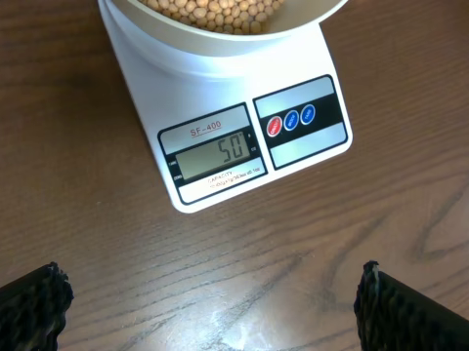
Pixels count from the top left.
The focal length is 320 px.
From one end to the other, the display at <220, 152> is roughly 2 in.
